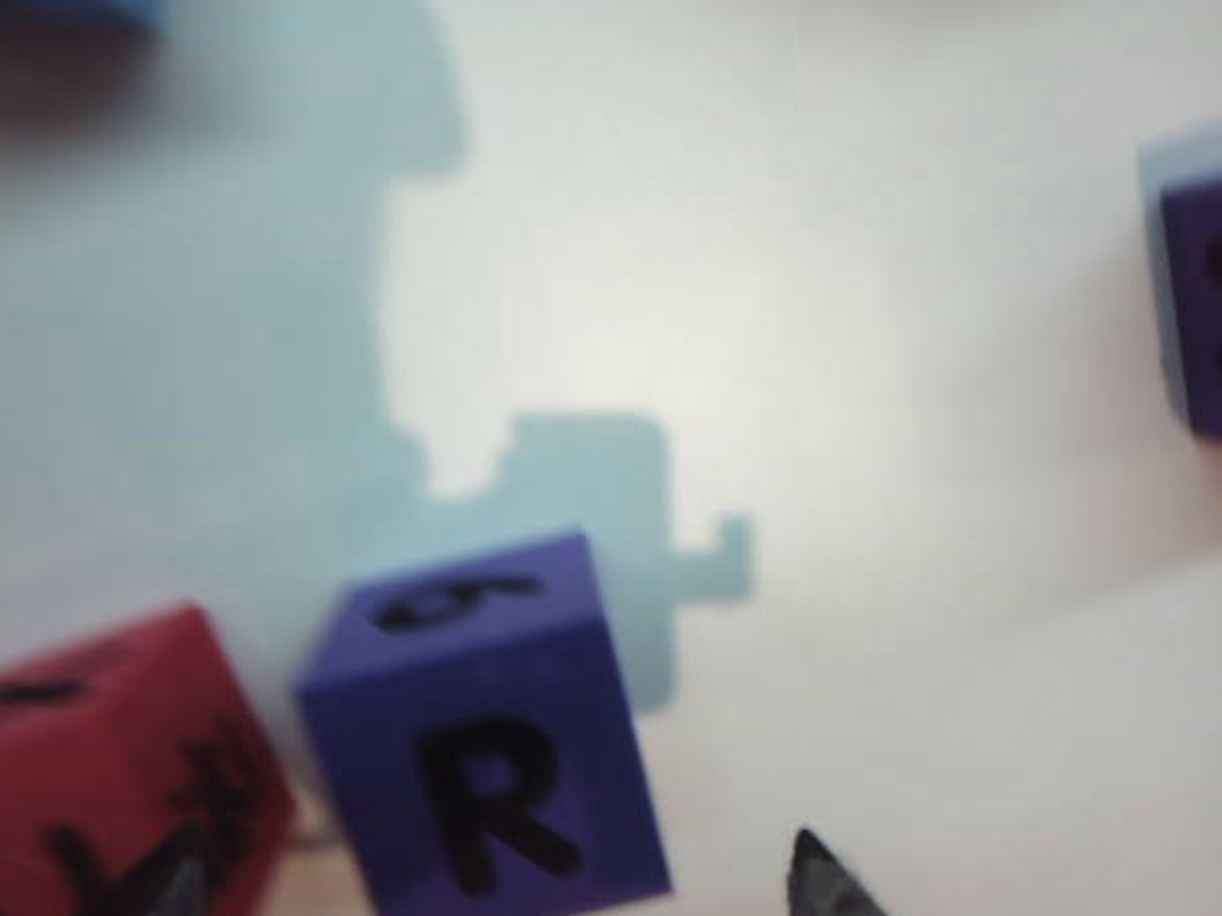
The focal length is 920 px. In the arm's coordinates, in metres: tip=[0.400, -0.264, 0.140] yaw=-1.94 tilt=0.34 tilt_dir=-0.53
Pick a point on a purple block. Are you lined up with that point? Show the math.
Purple block: pixel (462, 692)
Where the gripper would land: (510, 678)
Offset right in the picture ≈ -0.007 m
Offset up in the picture ≈ -0.003 m
Picture right, in the arm's axes = (cos(yaw), sin(yaw)) = (cos(-1.94), sin(-1.94)) = (-0.361, -0.933)
Picture up, in the arm's axes = (-sin(yaw), cos(yaw)) = (0.933, -0.361)
Move = offset right × picture right + offset up × picture up = -0.007 × (-0.361, -0.933) + (-0.003) × (0.933, -0.361) = (0.000, 0.008) m
Goal = tip + move = (0.400, -0.264) + (0.000, 0.008) = (0.400, -0.256) m
Length of the move = √(0.000² + 0.008²) = 0.008 m
Lined up (within 0.02 m)? 0.008 < 0.02, so yes
